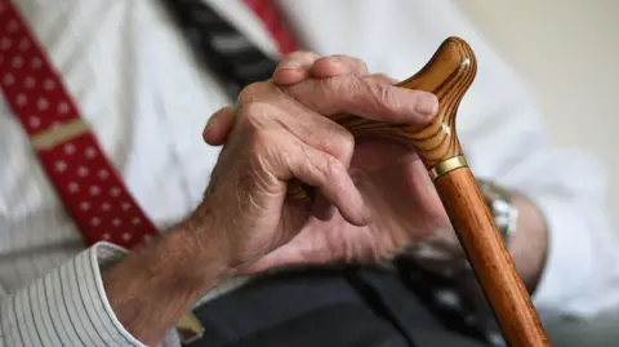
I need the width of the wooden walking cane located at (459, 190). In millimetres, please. roughly 131 millimetres
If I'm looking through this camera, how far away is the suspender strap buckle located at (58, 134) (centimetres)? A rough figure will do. I'd estimate 94 centimetres.
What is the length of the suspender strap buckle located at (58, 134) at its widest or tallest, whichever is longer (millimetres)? I'd guess 53 millimetres.
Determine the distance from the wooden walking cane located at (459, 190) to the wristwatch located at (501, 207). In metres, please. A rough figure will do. Around 0.24 metres.
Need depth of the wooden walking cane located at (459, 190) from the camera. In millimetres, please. Maybe 754 millimetres.
